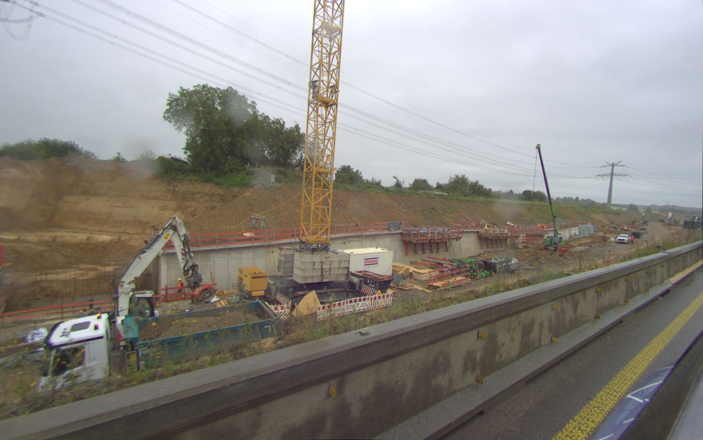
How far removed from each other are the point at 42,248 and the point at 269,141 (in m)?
38.0

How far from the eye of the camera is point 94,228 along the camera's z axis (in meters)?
44.9

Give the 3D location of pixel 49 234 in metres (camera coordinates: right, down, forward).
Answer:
(-32.76, 2.00, 40.05)

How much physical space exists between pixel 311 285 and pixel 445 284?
12637mm

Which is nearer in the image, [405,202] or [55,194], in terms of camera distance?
[55,194]

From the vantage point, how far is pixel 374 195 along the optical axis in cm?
5942

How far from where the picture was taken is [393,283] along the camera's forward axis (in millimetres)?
33399

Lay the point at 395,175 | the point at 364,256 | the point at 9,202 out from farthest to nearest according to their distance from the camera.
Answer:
the point at 395,175, the point at 9,202, the point at 364,256

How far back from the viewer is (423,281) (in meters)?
35.5

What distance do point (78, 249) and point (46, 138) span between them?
116 feet

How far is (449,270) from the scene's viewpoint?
3906 cm

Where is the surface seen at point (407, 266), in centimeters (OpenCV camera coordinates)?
(681, 542, 4076)

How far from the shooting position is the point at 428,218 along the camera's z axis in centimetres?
6008

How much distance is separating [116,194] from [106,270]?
58.3 ft

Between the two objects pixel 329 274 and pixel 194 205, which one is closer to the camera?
pixel 329 274

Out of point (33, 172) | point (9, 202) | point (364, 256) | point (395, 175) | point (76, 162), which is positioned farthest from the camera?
point (395, 175)

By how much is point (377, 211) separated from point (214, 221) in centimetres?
2492

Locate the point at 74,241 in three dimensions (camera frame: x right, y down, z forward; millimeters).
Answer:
(-30164, 2721, 40277)

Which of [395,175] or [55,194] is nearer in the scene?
[55,194]

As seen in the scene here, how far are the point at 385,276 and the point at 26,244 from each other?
1471 inches

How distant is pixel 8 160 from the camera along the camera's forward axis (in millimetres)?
46743

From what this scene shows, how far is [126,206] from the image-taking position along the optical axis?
47.2 metres

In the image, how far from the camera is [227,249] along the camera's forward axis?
34.1m
